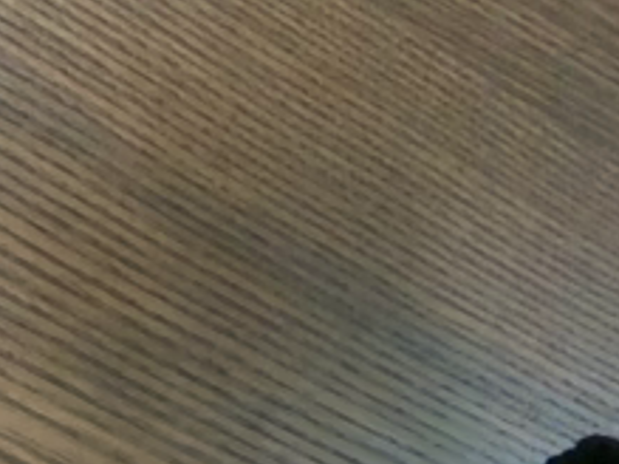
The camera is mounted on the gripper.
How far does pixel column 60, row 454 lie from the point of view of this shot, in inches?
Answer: It's 6.0 in away.
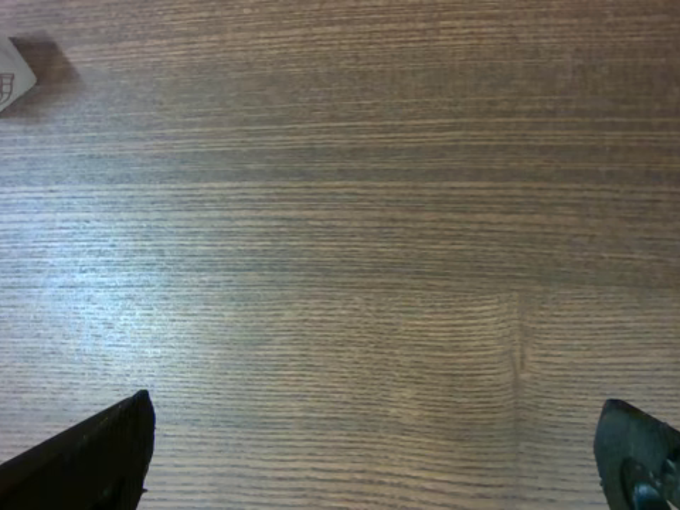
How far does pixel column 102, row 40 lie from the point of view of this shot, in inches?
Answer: It's 8.6 in away.
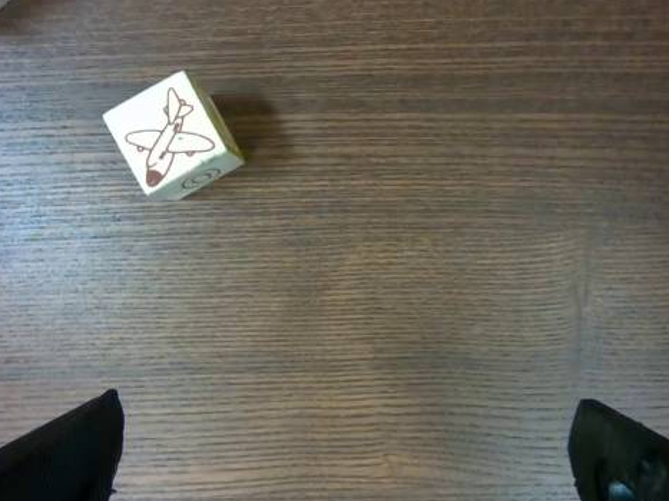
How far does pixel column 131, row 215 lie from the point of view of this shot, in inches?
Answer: It's 7.1 in away.
